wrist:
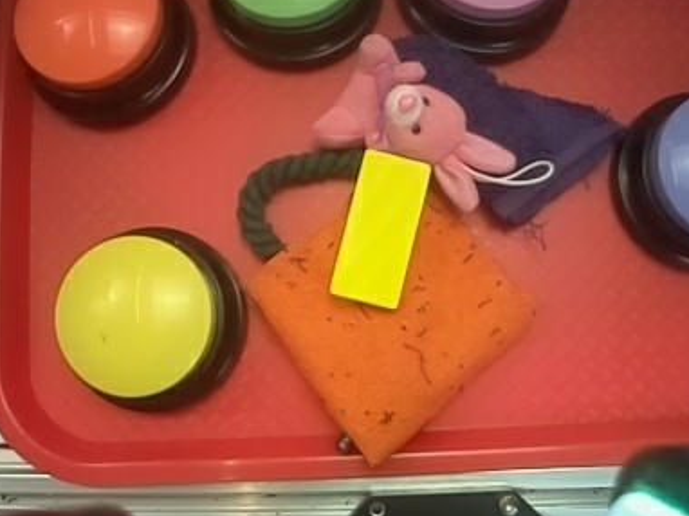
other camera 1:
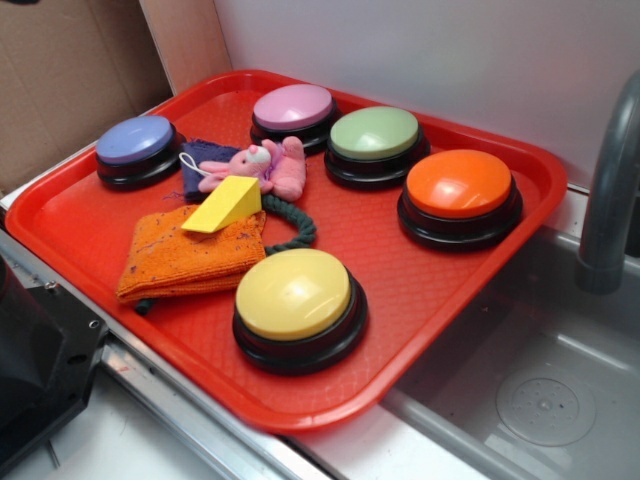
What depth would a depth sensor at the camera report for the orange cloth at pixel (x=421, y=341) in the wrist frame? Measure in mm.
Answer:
Approx. 259 mm
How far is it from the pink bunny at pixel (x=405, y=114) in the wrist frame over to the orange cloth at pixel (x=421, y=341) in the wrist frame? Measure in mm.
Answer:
Approx. 97 mm
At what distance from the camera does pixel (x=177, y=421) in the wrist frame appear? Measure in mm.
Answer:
Approx. 285 mm
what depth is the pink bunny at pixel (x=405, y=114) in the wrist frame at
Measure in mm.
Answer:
Approx. 257 mm
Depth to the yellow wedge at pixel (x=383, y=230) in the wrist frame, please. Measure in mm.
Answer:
Approx. 259 mm
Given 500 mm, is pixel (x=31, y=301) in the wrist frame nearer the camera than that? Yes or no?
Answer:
Yes
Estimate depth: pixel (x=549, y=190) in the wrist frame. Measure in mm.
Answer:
Approx. 279 mm
